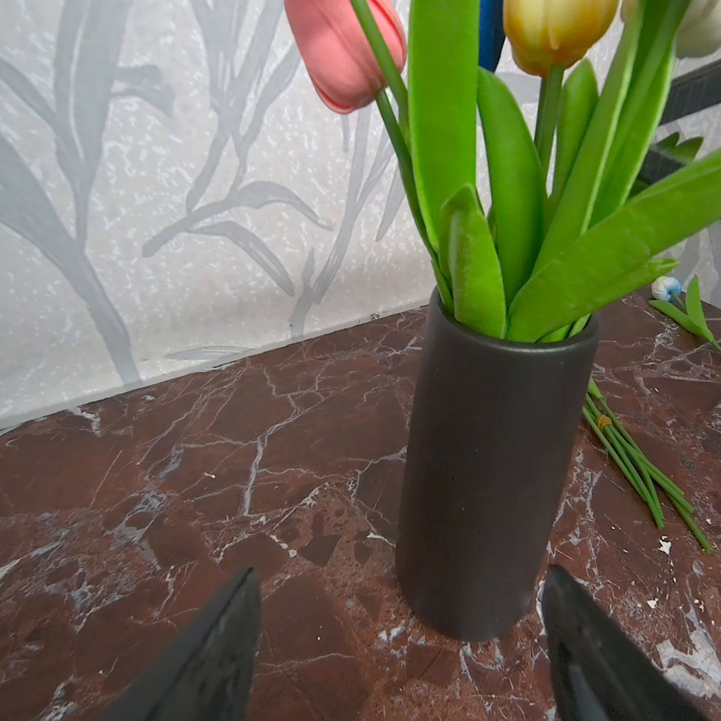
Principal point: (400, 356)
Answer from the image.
**Give me the position of the flower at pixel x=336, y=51, taking the gripper's closed fingertip point as the reference, in millimeters along the camera axes (x right, y down, z forward).**
(-19, -139, 30)

**from the fingertips to the black vase, what's the x, y, z offset in millimeters? axes are x right, y down, z forward.**
(41, -37, 68)

